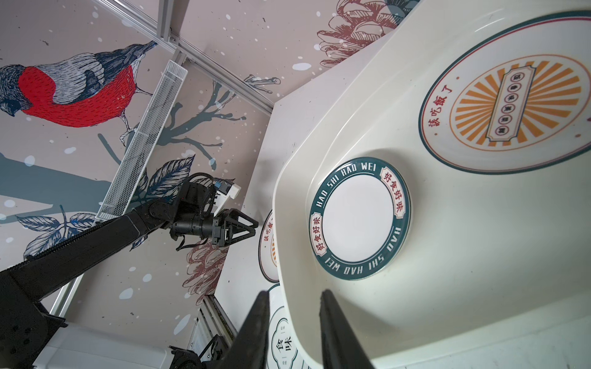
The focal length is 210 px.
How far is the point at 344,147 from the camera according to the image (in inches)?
16.25

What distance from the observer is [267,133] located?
31.25 inches

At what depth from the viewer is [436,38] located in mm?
308

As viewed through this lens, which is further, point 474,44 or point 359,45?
point 359,45

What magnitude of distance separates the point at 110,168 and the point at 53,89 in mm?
220

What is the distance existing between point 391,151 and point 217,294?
66.1 centimetres

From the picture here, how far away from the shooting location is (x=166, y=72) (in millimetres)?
620

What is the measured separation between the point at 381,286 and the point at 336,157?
230 millimetres

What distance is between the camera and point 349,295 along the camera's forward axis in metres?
0.32

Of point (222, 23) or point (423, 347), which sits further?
point (222, 23)

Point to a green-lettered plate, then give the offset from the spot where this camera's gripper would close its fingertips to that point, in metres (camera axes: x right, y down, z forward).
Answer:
[360,219], offset (0.105, 0.005, 0.232)

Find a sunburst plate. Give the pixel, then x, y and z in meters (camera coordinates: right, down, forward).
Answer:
(518, 105), at (0.253, -0.081, 0.234)

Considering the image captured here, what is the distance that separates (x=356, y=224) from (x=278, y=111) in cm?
57.5

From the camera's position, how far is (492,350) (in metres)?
0.19

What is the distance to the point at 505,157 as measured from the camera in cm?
22.9

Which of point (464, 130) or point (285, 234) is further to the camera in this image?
point (285, 234)

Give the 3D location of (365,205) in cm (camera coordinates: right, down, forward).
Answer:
(11.1, 3.6, 32.6)

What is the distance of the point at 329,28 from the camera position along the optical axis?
1.658 ft

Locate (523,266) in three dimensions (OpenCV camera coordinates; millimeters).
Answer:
(215, 75, 194)
